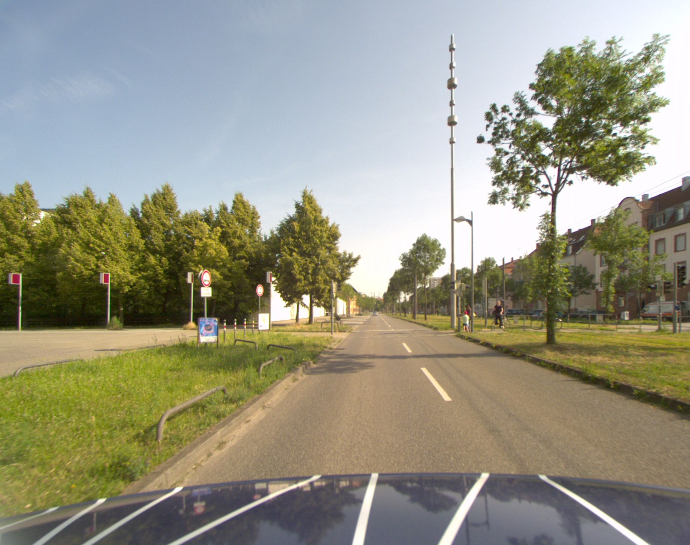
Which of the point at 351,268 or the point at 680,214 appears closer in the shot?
the point at 351,268

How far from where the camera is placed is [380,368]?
8.91 m

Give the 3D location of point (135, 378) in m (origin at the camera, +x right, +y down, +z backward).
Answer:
(-4.41, 2.27, -7.21)

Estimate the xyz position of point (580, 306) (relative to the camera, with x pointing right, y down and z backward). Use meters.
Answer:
(44.03, 6.09, -56.34)

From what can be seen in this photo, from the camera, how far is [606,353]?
30.1ft

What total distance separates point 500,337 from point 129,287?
2841 cm

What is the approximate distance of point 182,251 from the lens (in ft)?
102

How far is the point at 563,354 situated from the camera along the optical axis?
8850mm

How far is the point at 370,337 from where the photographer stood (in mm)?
18018

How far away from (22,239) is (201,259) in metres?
13.6

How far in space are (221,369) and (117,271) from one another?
21494 millimetres

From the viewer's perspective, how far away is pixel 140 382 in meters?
7.00

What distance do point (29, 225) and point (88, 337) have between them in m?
15.2

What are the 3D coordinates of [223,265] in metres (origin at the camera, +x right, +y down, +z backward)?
(-9.44, -0.44, -27.40)

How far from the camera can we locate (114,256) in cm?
2600

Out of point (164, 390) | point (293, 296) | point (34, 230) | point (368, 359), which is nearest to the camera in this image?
point (164, 390)

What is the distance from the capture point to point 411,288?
48626 millimetres

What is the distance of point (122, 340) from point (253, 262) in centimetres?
1400

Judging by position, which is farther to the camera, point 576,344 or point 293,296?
point 293,296

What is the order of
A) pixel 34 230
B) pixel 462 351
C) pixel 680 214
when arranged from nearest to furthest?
pixel 462 351 → pixel 34 230 → pixel 680 214

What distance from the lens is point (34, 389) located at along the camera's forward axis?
666cm

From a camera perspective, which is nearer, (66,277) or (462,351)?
(462,351)

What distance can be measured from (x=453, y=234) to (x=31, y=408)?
2104cm
